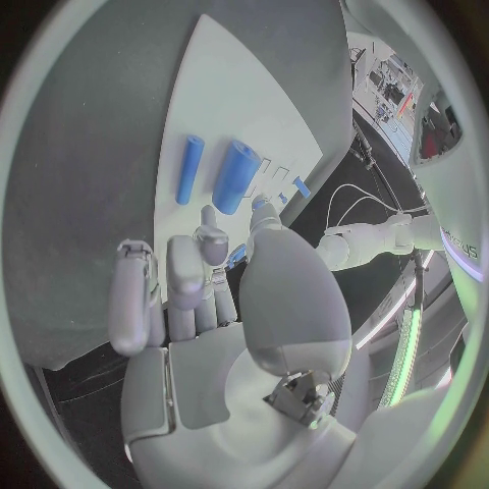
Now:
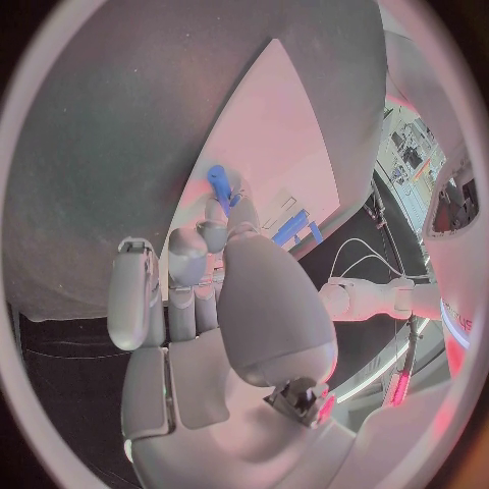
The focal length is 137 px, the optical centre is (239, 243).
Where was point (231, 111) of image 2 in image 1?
[179, 98]
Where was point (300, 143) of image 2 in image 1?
[259, 103]
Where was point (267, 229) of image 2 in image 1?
[249, 197]
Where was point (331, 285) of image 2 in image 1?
[328, 237]
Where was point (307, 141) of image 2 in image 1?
[266, 98]
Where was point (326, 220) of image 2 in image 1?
[311, 173]
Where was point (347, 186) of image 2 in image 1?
[326, 134]
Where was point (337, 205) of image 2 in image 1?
[320, 155]
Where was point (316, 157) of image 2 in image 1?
[281, 112]
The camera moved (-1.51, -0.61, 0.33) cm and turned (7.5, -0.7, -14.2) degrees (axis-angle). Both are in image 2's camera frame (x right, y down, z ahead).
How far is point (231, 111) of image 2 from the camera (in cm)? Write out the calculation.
Match in image 1: (179, 98)
Lens distortion: too large to triangulate
Depth: about 7.3 cm
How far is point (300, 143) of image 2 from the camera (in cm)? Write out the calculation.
Match in image 1: (259, 103)
Lens distortion: too large to triangulate
Depth: about 11.5 cm
